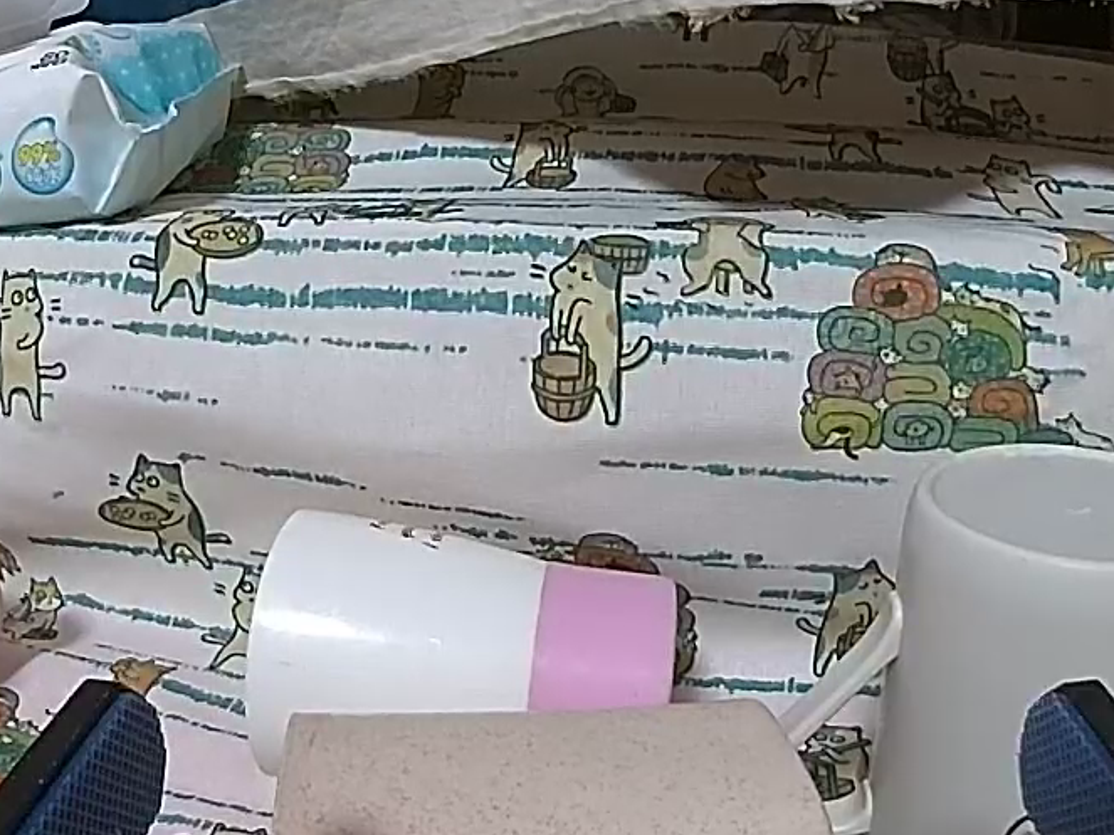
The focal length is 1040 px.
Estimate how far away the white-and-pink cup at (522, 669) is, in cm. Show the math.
Real span ≈ 10.7 cm
Endpoints: (249, 637), (673, 687)
Apparent span = √((673 − 249)² + (687 − 637)²) = 427 px
Distance from the camera = focal length × real span / apparent span = 1040 × 10.7 / 427 = 26.1 cm
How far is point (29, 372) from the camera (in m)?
0.317
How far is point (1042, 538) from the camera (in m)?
0.186
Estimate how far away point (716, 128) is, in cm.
40.7
